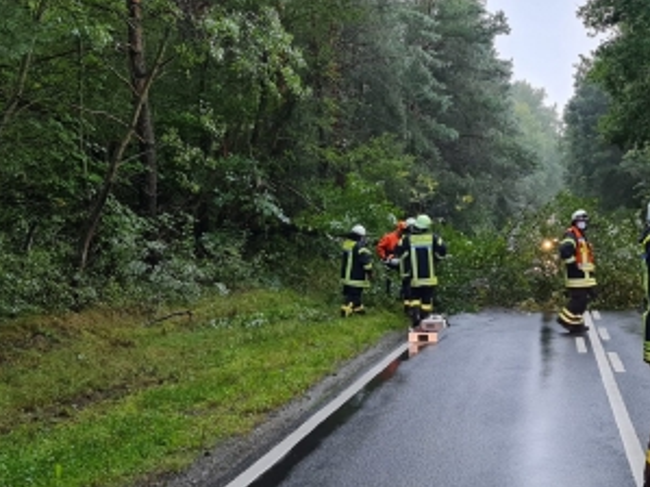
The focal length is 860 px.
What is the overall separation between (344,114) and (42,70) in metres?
13.8

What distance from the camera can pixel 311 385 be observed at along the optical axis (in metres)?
8.95

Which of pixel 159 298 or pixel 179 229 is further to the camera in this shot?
pixel 179 229

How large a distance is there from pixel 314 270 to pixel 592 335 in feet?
29.3

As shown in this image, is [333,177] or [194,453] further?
[333,177]

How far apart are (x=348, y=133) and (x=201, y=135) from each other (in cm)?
835

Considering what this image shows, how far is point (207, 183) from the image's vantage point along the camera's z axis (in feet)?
63.4

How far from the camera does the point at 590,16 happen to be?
96.2ft

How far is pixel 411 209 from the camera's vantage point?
92.0 feet

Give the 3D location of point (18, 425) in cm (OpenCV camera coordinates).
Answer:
(-260, 156, 784)

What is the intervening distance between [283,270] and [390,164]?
459 centimetres

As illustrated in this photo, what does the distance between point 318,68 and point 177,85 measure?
18.0 feet

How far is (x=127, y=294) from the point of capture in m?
14.1

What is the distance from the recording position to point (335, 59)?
78.8 ft

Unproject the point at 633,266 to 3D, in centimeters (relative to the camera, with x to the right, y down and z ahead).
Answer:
(620, 46, 1663)

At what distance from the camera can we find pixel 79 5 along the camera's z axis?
36.4 ft

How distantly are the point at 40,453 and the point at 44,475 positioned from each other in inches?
22.6

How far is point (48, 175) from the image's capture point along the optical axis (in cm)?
1349

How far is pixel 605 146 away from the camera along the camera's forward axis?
43.5 m

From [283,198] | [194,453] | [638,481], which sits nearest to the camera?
[638,481]

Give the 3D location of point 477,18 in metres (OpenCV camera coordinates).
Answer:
(6.31, -9.33, 34.97)

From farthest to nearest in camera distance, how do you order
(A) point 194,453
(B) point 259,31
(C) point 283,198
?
(C) point 283,198 → (B) point 259,31 → (A) point 194,453

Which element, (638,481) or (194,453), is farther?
(194,453)
